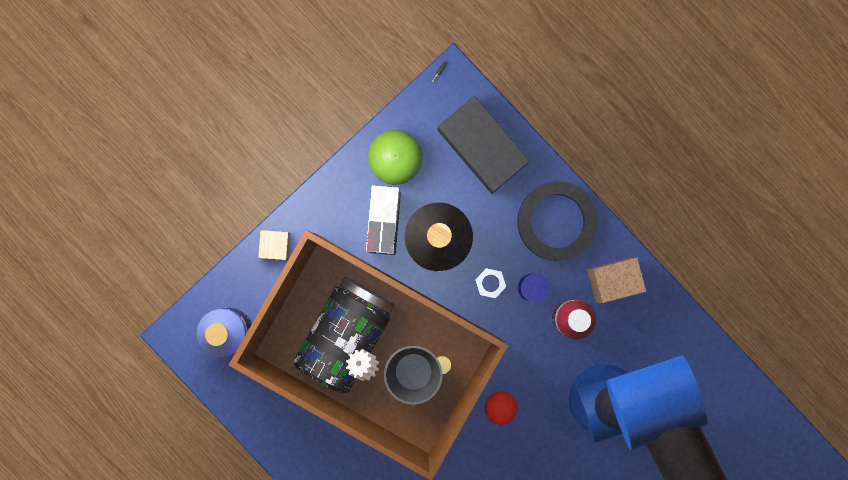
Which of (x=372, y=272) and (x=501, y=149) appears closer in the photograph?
(x=372, y=272)

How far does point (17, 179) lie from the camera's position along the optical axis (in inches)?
113.73

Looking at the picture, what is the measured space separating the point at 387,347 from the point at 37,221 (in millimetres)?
911

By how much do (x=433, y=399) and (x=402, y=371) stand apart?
5.9 cm

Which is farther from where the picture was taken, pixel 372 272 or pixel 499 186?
pixel 499 186

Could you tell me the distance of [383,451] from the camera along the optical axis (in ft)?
6.732

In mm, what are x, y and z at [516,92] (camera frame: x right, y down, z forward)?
(167, -267, 2891)

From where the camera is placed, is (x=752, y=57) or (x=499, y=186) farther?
(x=752, y=57)

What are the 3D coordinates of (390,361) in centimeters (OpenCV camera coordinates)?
(-4.6, 16.7, 220.0)

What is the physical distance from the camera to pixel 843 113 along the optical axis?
113.79 inches

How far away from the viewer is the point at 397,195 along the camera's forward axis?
211.3 cm

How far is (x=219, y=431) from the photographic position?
2.879 metres

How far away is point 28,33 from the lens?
2.894 meters

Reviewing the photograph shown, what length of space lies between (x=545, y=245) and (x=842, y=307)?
866mm

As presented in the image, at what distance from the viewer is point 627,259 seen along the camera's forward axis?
2.225 metres

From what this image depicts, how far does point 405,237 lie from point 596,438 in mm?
377

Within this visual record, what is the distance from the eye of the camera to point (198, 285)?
227.6 cm

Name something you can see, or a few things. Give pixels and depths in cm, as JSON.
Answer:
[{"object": "bottle", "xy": [222, 331], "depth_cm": 212.4}, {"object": "box", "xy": [383, 220], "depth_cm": 211.2}]
